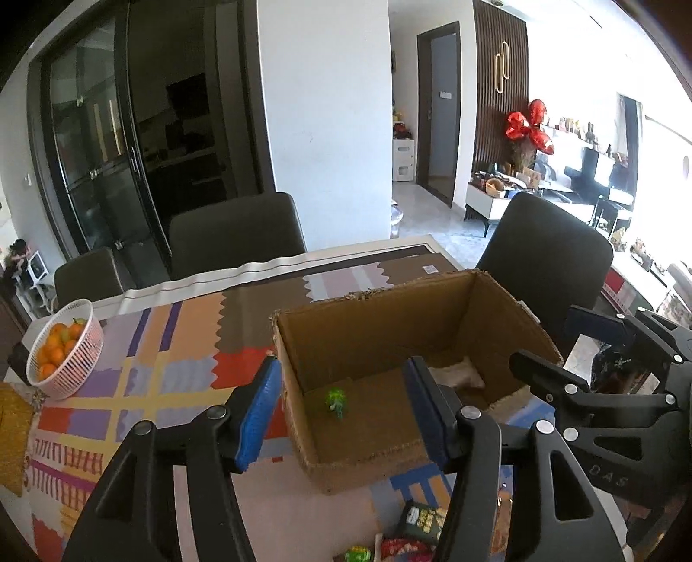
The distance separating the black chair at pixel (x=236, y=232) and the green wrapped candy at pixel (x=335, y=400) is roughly 53.3 cm.
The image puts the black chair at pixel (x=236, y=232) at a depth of 64.8 cm.
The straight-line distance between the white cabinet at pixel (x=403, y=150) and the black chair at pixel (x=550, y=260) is 307.3 cm.
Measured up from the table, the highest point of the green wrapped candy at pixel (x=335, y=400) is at 4.1 cm.
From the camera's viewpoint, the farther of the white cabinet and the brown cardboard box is the white cabinet.
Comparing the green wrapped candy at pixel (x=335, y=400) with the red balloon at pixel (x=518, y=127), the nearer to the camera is the green wrapped candy.
